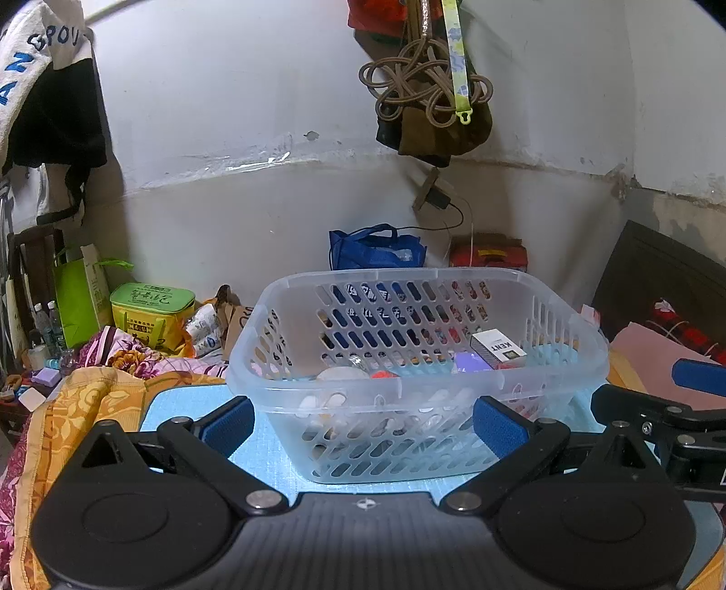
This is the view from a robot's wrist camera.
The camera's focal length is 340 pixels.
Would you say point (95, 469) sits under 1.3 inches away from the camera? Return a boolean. False
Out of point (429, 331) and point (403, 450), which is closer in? Point (403, 450)
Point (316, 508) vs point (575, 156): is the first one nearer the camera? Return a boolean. True
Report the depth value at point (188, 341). 36.6 inches
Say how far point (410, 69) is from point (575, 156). 27.0 inches
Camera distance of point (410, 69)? 22.6 inches
